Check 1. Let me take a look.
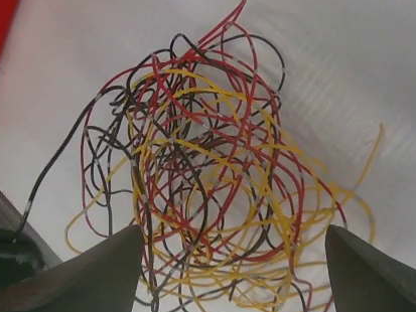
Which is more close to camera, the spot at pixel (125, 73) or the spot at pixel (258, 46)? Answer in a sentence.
Between the spot at pixel (125, 73) and the spot at pixel (258, 46), the lens is nearest to the spot at pixel (258, 46).
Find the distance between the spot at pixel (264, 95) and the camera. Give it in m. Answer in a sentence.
The spot at pixel (264, 95) is at a depth of 0.218 m.
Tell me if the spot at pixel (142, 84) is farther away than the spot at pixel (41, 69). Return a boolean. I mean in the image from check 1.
false
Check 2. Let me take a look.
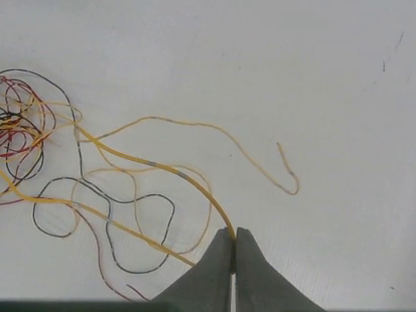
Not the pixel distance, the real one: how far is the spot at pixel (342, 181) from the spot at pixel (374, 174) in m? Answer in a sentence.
Measured point to point, the spot at pixel (342, 181) and the spot at pixel (374, 174) are 0.036 m apart.
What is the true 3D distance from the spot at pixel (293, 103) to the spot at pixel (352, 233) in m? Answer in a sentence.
The real-world distance between the spot at pixel (293, 103) and the spot at pixel (352, 233) is approximately 0.156 m.
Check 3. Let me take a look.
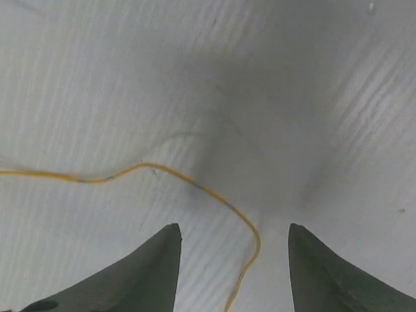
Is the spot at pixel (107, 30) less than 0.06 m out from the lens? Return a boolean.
false
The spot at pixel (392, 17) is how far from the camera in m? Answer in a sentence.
The spot at pixel (392, 17) lies at roughly 0.132 m from the camera.
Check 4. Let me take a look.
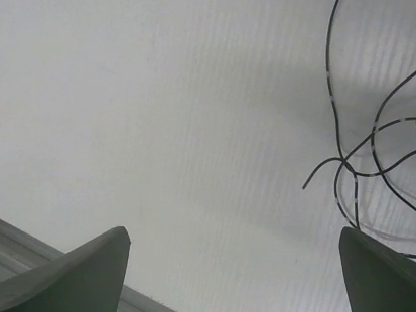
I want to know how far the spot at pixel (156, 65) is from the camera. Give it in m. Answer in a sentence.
The estimated depth of the spot at pixel (156, 65) from the camera is 0.265 m.
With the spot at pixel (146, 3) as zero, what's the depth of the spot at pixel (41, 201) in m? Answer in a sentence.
The spot at pixel (41, 201) is more remote from the camera than the spot at pixel (146, 3) by 0.100 m.
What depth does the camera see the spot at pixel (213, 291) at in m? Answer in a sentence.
Looking through the camera, the spot at pixel (213, 291) is about 0.281 m away.
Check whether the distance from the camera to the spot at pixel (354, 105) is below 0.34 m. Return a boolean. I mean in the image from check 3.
true
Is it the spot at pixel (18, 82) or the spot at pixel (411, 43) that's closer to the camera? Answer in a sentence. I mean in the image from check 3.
Comparing how far the spot at pixel (18, 82) and the spot at pixel (411, 43) are from the camera, the nearer is the spot at pixel (411, 43).
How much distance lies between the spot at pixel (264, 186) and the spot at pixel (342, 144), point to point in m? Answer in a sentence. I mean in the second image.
Going straight from the spot at pixel (264, 186) to the spot at pixel (342, 144) covers 0.098 m.
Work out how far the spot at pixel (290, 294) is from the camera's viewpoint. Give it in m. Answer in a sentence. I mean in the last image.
Judging by eye, the spot at pixel (290, 294) is 0.249 m from the camera.
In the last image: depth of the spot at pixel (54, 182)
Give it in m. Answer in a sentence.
The spot at pixel (54, 182) is at a depth of 0.345 m.
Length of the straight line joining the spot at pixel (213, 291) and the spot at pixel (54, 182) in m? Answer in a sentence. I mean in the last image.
The distance of the spot at pixel (213, 291) from the spot at pixel (54, 182) is about 0.168 m.
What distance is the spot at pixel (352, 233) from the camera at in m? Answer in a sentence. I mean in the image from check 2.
The range from the camera to the spot at pixel (352, 233) is 0.397 m.
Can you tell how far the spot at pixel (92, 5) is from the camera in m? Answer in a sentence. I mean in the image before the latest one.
The image puts the spot at pixel (92, 5) at a depth of 0.146 m.
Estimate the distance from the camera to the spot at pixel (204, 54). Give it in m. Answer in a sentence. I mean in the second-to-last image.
The depth at the spot at pixel (204, 54) is 0.146 m.
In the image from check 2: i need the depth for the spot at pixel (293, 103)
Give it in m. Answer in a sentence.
The camera is separated from the spot at pixel (293, 103) by 0.438 m.
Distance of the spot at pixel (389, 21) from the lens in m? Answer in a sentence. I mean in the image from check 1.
In camera coordinates, the spot at pixel (389, 21) has a depth of 0.188 m.
